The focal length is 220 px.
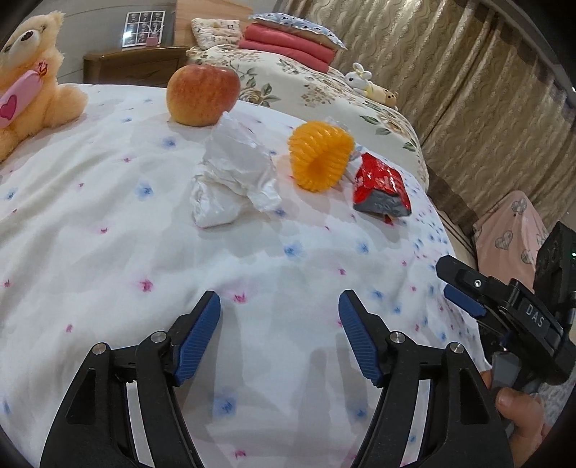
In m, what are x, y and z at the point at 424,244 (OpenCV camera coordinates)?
(0.187, 0.009, 0.237)

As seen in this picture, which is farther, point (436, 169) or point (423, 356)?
point (436, 169)

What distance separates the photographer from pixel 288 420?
85mm

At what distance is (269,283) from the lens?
5.48 inches

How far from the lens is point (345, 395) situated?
0.103 m

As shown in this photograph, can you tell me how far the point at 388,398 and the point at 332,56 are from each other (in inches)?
59.59

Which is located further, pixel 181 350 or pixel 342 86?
pixel 342 86

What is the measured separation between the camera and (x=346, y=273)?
16.6 centimetres

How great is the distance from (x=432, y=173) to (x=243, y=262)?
2.163 m

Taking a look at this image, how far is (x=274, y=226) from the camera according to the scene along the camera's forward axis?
17.3 cm

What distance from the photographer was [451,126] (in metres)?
1.270

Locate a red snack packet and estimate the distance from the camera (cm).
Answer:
(382, 189), 20.5 cm

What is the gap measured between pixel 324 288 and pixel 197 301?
8.5cm

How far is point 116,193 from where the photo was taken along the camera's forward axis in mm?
138

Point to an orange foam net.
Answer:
[319,160]

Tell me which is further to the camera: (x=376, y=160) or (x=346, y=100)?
(x=346, y=100)

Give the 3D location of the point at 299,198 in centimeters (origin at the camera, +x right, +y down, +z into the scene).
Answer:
(2.1, -3.6, 20.6)

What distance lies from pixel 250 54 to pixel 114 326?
4.176 ft

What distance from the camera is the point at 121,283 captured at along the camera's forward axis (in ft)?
0.336
